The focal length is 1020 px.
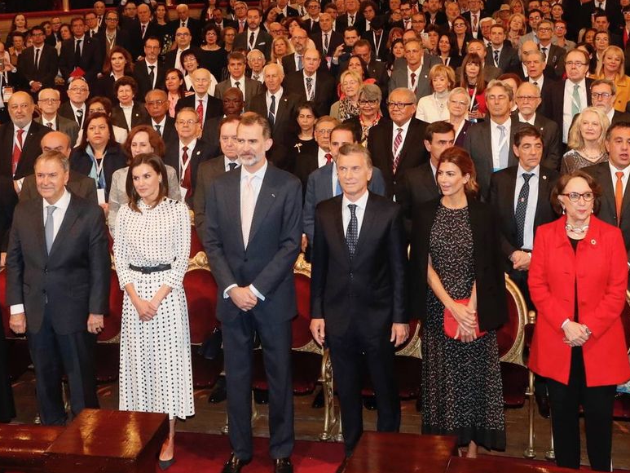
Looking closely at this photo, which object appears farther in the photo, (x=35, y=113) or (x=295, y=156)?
(x=35, y=113)

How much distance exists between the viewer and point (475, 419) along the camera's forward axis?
4.39 metres

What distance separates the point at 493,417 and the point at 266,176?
1.46m

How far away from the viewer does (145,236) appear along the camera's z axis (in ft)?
15.0

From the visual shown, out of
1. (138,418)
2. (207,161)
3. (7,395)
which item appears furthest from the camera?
(207,161)

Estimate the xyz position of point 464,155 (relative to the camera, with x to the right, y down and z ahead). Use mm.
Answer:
(642, -347, 4355)

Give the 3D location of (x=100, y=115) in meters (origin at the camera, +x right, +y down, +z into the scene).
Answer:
(-1.35, -0.76, 6.44)

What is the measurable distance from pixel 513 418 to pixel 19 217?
2.66 m

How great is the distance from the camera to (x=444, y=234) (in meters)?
4.38

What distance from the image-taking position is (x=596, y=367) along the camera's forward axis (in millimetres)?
4112

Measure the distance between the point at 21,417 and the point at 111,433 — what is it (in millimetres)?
3550

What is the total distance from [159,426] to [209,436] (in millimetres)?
2888

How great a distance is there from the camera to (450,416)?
4381 mm

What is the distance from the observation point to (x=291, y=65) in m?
9.81

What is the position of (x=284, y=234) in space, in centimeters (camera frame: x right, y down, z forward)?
(-14, -1, 462)

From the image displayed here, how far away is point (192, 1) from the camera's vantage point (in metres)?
16.7

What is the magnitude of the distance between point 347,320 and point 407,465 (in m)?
2.38

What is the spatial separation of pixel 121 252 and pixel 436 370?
1515 mm

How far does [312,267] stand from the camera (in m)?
4.60

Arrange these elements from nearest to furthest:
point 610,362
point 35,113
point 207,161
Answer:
point 610,362 < point 207,161 < point 35,113

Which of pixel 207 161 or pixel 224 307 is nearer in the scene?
pixel 224 307

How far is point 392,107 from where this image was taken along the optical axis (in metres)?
6.34

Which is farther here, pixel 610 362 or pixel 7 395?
pixel 7 395
